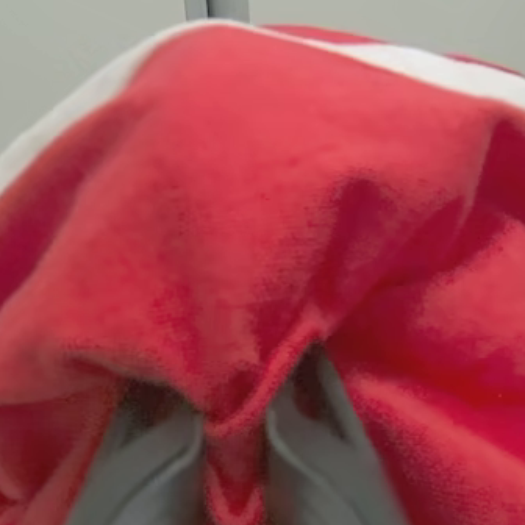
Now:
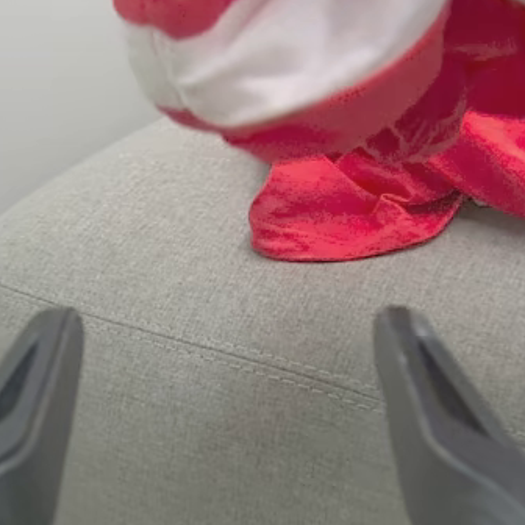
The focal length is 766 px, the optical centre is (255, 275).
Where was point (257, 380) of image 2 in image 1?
out of view
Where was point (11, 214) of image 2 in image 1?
hidden
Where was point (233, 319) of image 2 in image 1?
out of view
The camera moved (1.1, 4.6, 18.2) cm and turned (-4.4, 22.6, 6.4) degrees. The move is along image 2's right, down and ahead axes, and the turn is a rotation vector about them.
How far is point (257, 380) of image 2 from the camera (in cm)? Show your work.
Match in image 1: out of view, so can't triangulate
Depth ≈ 33.0 cm
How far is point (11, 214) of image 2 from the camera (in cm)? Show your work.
Match in image 1: hidden, so can't triangulate
Depth ≈ 46.6 cm
